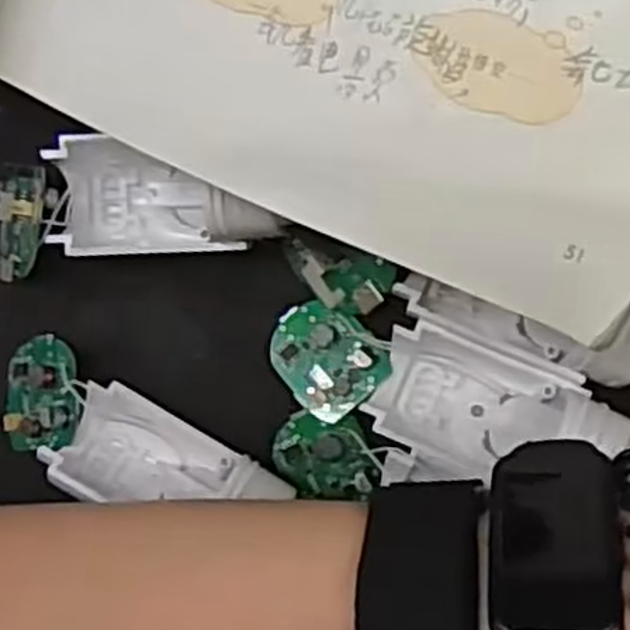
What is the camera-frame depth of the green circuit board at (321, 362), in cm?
28.2
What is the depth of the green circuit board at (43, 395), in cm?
28.9
